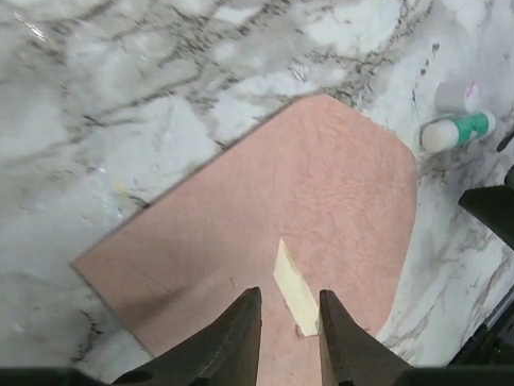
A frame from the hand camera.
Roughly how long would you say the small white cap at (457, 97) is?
Roughly 2.7 centimeters.
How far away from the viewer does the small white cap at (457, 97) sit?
Roughly 26.3 centimeters.
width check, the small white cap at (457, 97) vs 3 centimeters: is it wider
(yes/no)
No.
